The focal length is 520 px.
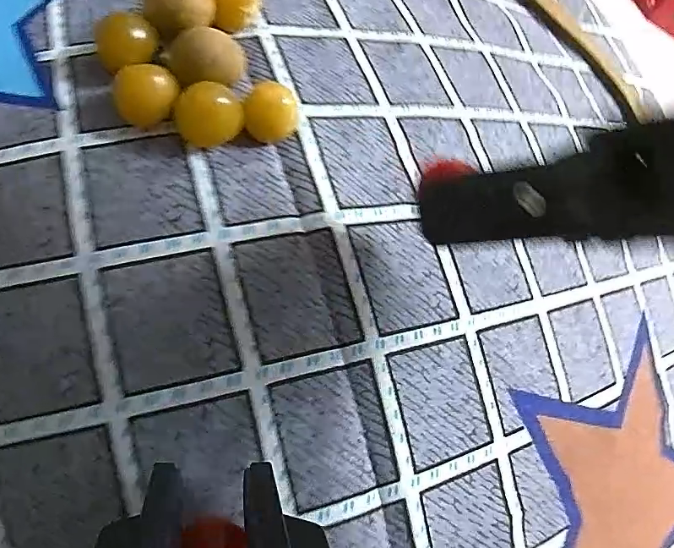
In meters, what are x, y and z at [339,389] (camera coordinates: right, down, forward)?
(0.001, 0.034, 0.151)

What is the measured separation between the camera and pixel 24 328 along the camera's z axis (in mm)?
123

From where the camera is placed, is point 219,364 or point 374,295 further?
point 374,295

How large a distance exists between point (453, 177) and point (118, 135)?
10.4 cm

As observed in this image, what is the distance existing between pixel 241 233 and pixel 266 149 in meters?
0.03

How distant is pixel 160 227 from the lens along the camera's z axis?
149mm

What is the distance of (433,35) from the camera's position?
0.769 feet

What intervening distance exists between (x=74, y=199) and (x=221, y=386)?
7.2 centimetres

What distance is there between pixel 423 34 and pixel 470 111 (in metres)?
0.05

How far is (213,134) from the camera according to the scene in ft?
0.51

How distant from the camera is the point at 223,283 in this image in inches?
5.89

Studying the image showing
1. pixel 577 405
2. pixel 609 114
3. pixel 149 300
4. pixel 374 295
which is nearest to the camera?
pixel 149 300

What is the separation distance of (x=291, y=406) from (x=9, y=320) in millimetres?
84

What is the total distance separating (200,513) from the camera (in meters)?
0.12

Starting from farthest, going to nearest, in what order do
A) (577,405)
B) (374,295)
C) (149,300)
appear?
(577,405)
(374,295)
(149,300)

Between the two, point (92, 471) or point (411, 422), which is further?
point (411, 422)

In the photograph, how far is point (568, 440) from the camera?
18.1 cm

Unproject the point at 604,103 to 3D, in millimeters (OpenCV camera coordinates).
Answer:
(169, -106, 280)

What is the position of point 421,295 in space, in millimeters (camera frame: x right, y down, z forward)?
(28, 7, 175)

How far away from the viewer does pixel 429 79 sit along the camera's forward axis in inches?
8.61

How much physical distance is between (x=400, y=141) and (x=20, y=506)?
0.18 meters

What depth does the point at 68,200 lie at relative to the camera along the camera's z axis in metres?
0.14
